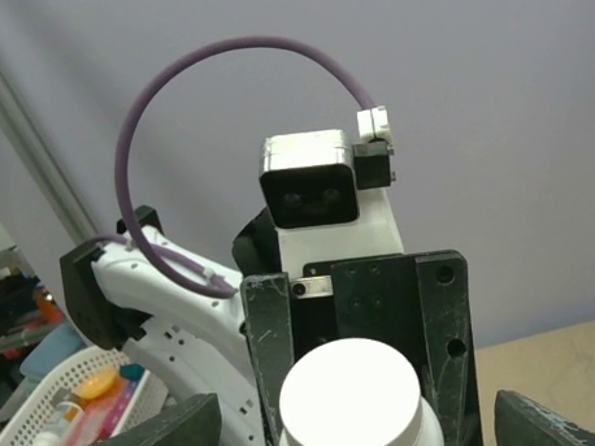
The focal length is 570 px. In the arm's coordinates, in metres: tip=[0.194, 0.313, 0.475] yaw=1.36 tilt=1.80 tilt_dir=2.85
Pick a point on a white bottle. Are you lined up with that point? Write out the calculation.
White bottle: pixel (361, 440)
Spot straight below the gripper: (361, 403)
Offset right in the picture ≈ -0.001 m
Offset up in the picture ≈ -0.010 m
Picture right, in the arm's axes = (cos(yaw), sin(yaw)) = (cos(1.36), sin(1.36)) = (0.209, 0.978)
Picture up, in the arm's axes = (-sin(yaw), cos(yaw)) = (-0.978, 0.209)
Move = offset right * picture right + offset up * picture up = -0.001 * (0.209, 0.978) + (-0.010) * (-0.978, 0.209) = (0.010, -0.003) m
Goal = tip + move = (0.194, 0.313) + (0.010, -0.003) = (0.204, 0.310) m
Distance to move = sqrt(0.010^2 + (-0.003)^2) = 0.010 m
Lined up (within 0.02 m)? 0.010 < 0.02, so yes
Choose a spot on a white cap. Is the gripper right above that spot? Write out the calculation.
White cap: pixel (350, 394)
Spot straight below the gripper: (361, 403)
Offset right in the picture ≈ -0.003 m
Offset up in the picture ≈ 0.003 m
Picture right, in the arm's axes = (cos(yaw), sin(yaw)) = (cos(1.36), sin(1.36)) = (0.209, 0.978)
Picture up, in the arm's axes = (-sin(yaw), cos(yaw)) = (-0.978, 0.209)
Move = offset right * picture right + offset up * picture up = -0.003 * (0.209, 0.978) + 0.003 * (-0.978, 0.209) = (-0.004, -0.002) m
Goal = tip + move = (0.194, 0.313) + (-0.004, -0.002) = (0.190, 0.311) m
Distance to move = sqrt((-0.004)^2 + (-0.002)^2) = 0.004 m
Lined up (within 0.02 m)? 0.004 < 0.02, so yes
